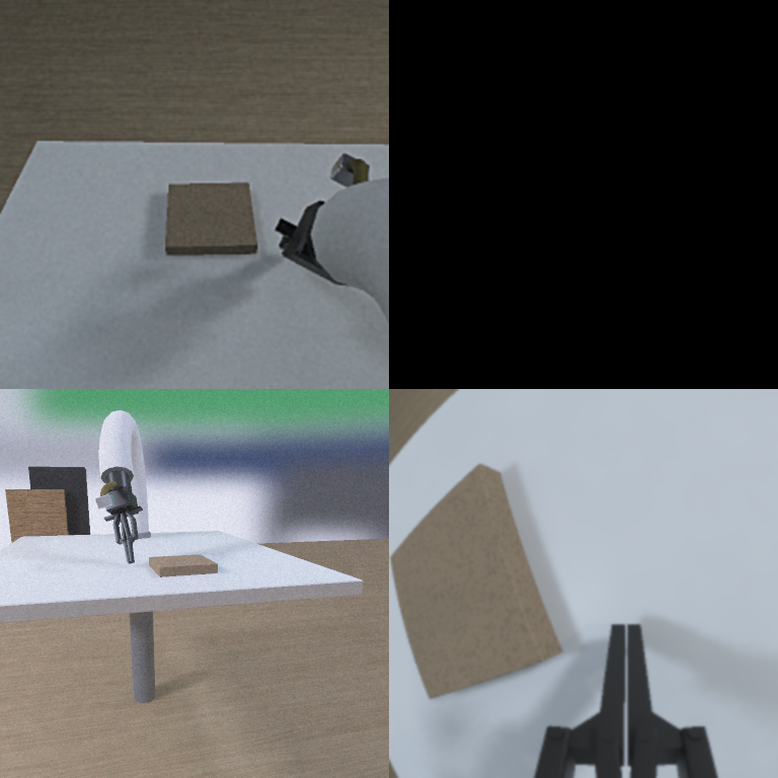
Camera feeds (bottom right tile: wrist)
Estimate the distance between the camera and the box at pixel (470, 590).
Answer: around 15.2 centimeters
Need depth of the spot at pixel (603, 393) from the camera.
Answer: around 13.7 centimeters
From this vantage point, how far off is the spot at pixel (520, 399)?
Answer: around 16.3 centimeters
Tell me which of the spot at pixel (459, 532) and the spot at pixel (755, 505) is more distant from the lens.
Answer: the spot at pixel (459, 532)
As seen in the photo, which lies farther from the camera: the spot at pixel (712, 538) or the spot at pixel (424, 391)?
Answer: the spot at pixel (424, 391)
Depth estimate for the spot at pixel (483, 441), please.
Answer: around 17.7 centimeters
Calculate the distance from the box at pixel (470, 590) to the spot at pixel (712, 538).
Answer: around 12.9 centimeters
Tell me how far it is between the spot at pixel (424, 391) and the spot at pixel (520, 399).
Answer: around 191.1 centimeters
